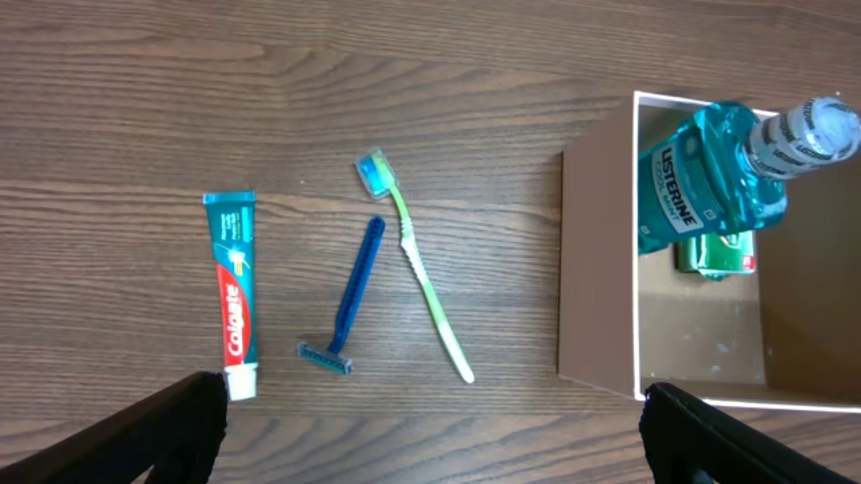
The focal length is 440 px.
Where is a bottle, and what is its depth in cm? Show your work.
Location: (716, 172)
Edges: (731, 102), (758, 228)
Apparent span = √((758 - 731)² + (228 - 102)²) = 129 px
Actual span ≈ 7.3 cm
Depth = focal length × actual span / apparent span = 440 × 7.3 / 129 = 24.9 cm
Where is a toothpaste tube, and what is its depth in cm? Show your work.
Location: (229, 206)
Edges: (229, 193), (232, 400)
Apparent span = √((232 - 229)² + (400 - 193)²) = 207 px
Actual span ≈ 14.4 cm
Depth = focal length × actual span / apparent span = 440 × 14.4 / 207 = 30.6 cm
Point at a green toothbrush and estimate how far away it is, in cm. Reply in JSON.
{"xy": [371, 166], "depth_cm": 33.1}
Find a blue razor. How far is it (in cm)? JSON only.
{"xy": [327, 356], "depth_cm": 30.8}
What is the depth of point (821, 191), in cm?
32.8
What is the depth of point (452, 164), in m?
0.353
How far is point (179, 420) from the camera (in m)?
0.079
